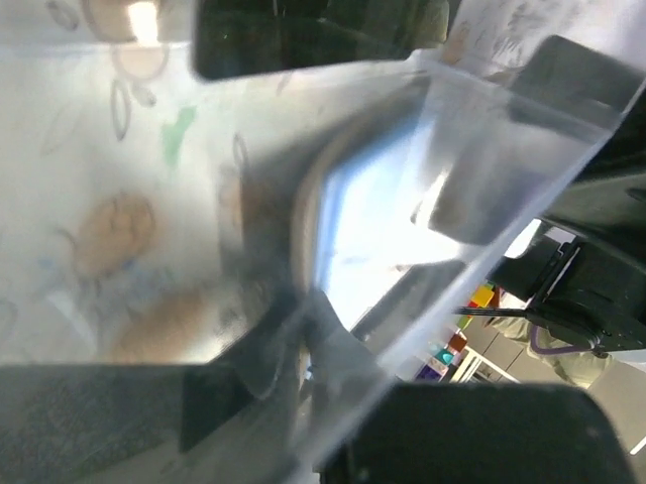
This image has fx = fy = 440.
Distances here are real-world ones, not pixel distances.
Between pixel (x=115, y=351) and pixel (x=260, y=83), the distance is 2.8 in.
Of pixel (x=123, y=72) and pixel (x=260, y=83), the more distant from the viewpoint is pixel (x=260, y=83).
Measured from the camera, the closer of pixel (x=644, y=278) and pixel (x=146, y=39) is pixel (x=146, y=39).
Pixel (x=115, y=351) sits 4.1 in from the camera.
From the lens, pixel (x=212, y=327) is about 5.2 in away.
